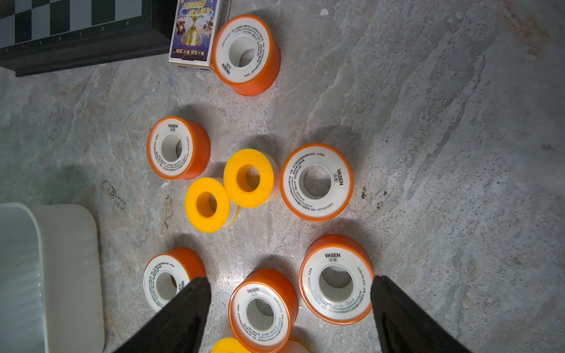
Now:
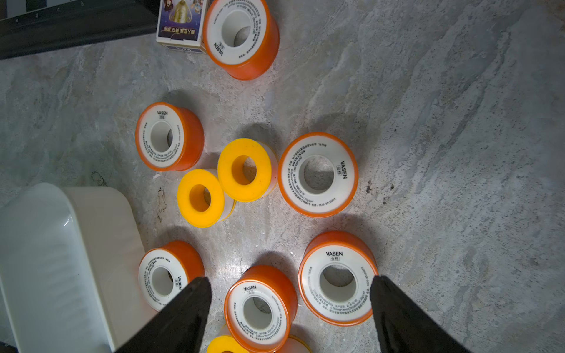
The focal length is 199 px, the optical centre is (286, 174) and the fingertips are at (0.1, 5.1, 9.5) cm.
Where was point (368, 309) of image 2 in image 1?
[365, 307]
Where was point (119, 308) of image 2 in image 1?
[124, 311]
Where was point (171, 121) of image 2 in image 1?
[181, 133]
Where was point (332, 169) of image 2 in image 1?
[329, 176]
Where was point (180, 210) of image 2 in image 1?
[187, 216]
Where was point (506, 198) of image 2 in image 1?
[488, 202]
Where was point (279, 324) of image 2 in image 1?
[281, 325]
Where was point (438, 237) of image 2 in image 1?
[428, 239]
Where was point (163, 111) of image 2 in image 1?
[174, 124]
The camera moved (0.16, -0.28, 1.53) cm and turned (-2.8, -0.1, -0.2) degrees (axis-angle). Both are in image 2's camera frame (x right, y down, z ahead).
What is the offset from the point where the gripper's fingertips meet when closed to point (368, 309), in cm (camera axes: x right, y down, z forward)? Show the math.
Match in image 1: (365, 307)
Lens distortion: small
With the camera's turn undone = (365, 307) rotated by (2.8, 0.1, 0.2) degrees = (363, 294)
Disparity in y = 294 - 309 = -15 px
Pixels from centre = 294 - 174 = 120 px
Depth = (focal length * move down - pixels from centre * move ahead) / disparity = (199 * (-0.28) - 120 * 1.53) / (-15) = (-55.72 - 183.6) / (-15) = -239.32 / (-15) = 16.0 cm
Right of the camera ~ 6.6 cm
Down from the camera ~ 10.1 cm
From the fingertips = (right, down, depth) - fingertips = (6.6, 10.1, 16.0) - (0.1, 5.1, 9.5) = (6.5, 5.0, 6.5) cm
Between the fingers? no
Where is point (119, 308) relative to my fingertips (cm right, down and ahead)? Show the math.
Match in image 1: (124, 311)
Lens distortion: small
With the camera's turn undone = (124, 311) rotated by (2.8, 0.1, 0.2) degrees = (129, 296)
Disparity in y = 296 - 308 = -12 px
Pixels from centre = 296 - 174 = 122 px
Depth = (focal length * move down - pixels from centre * move ahead) / disparity = (199 * (-0.28) - 122 * 1.53) / (-12) = (-55.72 - 186.66) / (-12) = -242.38 / (-12) = 20.2 cm
Right of the camera ~ -17.1 cm
Down from the camera ~ 12.7 cm
From the fingertips = (right, down, depth) - fingertips = (-17.1, 12.7, 20.2) - (0.1, 5.1, 9.5) = (-17.2, 7.6, 10.7) cm
Between the fingers? no
